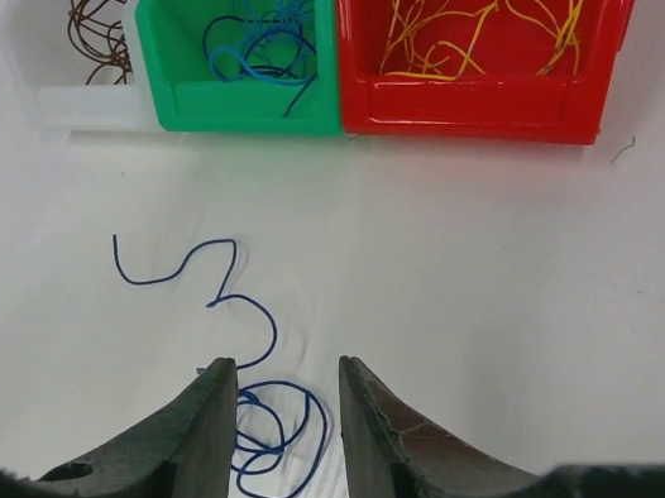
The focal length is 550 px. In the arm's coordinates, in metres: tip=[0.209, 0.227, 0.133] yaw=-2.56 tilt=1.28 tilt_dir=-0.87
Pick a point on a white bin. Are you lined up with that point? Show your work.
White bin: pixel (86, 108)
Going straight down, the gripper lands at: (388, 430)
Error right in the image ≈ -0.177 m
Error up in the image ≈ 0.215 m
Image right, in the arm's axes = (cos(yaw), sin(yaw)) = (cos(-2.56), sin(-2.56)) = (-0.836, -0.549)
Image up, in the arm's axes = (-sin(yaw), cos(yaw)) = (0.549, -0.836)
Move = error right × image right + error up × image up = -0.177 × (-0.836, -0.549) + 0.215 × (0.549, -0.836) = (0.266, -0.083) m
New position = tip + move = (0.209, 0.227) + (0.266, -0.083) = (0.475, 0.144) m
Distance to move = √(0.266² + (-0.083)²) = 0.279 m
Lined up (within 0.02 m)? 0.279 ≥ 0.02, so no
